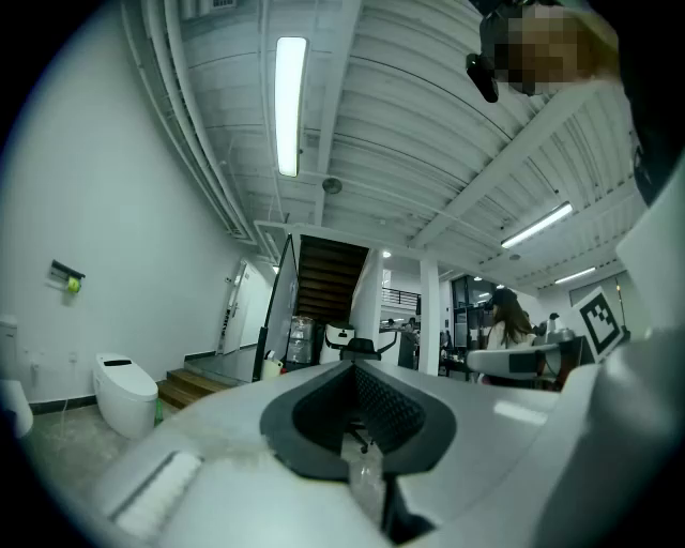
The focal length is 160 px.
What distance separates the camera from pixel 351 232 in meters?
2.554

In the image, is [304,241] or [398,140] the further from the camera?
[304,241]

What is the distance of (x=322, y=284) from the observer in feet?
11.673

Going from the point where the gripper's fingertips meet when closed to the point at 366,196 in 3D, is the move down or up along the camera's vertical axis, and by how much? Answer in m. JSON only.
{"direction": "up", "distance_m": 1.126}

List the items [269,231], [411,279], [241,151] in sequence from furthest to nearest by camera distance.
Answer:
[411,279] > [269,231] > [241,151]

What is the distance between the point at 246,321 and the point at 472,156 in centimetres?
561.5

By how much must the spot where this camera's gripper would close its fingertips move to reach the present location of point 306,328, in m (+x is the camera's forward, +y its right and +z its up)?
(2.813, -0.737, -0.920)

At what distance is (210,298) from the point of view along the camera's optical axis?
2.334m

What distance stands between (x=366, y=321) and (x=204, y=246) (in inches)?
114.46

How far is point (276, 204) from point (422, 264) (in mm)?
2722

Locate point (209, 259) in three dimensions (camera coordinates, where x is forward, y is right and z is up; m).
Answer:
(2.185, -2.232, 0.280)

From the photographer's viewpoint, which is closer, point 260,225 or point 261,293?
point 260,225

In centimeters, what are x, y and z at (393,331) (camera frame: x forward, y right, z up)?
(266.1, 83.2, -95.1)

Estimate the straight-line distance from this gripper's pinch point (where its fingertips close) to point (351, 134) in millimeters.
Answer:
1838

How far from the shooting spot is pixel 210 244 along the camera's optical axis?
2.143m

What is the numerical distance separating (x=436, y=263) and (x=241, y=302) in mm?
4292

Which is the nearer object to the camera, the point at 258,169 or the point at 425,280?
the point at 258,169

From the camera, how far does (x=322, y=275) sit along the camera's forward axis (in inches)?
133.50

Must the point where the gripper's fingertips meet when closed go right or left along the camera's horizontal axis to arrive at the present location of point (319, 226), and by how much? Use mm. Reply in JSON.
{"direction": "left", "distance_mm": 403}

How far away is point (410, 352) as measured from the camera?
2.537 meters

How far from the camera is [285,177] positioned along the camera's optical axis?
1830 millimetres

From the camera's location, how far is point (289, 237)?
3.116ft

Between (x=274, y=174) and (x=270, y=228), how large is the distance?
138.0 centimetres

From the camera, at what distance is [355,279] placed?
3.518 meters

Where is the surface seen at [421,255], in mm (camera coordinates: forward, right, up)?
(2751, 1370, 386)

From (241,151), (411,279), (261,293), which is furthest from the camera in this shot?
(411,279)

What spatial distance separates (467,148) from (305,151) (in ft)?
5.516
